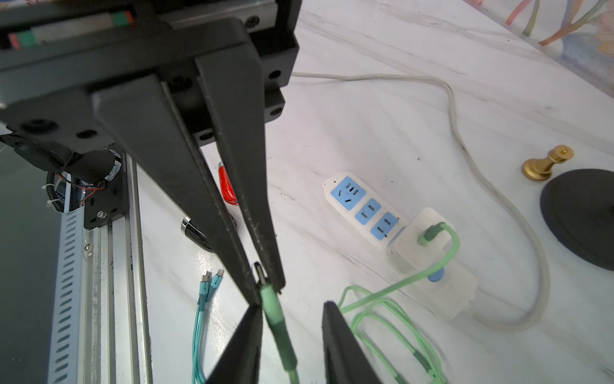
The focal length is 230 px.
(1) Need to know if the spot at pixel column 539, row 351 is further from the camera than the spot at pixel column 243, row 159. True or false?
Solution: true
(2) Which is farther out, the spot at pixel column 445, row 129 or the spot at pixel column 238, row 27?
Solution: the spot at pixel column 445, row 129
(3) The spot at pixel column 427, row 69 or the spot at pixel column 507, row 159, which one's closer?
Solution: the spot at pixel column 507, row 159
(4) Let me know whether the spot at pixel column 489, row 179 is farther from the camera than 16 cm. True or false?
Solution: true
